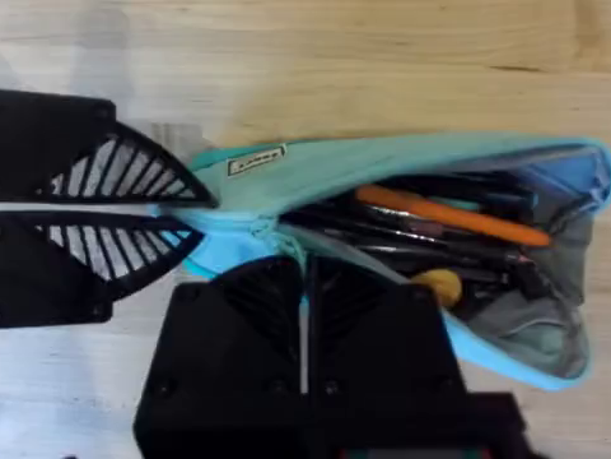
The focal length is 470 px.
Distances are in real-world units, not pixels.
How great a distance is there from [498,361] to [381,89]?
0.556 ft

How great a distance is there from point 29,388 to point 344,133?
26.3cm

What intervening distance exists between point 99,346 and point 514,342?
0.813 feet

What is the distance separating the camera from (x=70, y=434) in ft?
1.002

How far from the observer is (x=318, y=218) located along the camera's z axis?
0.240 meters

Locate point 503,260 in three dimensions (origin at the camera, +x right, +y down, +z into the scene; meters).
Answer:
(0.109, 0.017, 0.259)

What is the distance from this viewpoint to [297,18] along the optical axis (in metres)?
0.285

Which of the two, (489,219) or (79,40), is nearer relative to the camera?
(489,219)

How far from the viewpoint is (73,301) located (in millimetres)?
173

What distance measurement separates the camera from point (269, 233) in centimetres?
19.9

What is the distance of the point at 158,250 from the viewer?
0.204 meters

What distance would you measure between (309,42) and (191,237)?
151 millimetres

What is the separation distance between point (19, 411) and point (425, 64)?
343 mm

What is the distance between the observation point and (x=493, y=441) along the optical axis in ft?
0.329

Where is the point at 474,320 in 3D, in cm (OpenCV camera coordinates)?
(9.3, 5.0, 25.8)

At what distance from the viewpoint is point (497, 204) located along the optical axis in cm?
25.7

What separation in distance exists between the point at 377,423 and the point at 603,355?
0.857 feet

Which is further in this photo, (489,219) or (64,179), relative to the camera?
(489,219)

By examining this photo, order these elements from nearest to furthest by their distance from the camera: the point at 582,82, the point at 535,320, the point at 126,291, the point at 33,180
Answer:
the point at 33,180 < the point at 126,291 < the point at 535,320 < the point at 582,82

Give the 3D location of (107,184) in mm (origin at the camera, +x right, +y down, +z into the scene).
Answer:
(-80, -18, 188)

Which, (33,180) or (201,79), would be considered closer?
(33,180)

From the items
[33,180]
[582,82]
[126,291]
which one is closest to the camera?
[33,180]

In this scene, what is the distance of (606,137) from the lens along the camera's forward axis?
287 mm
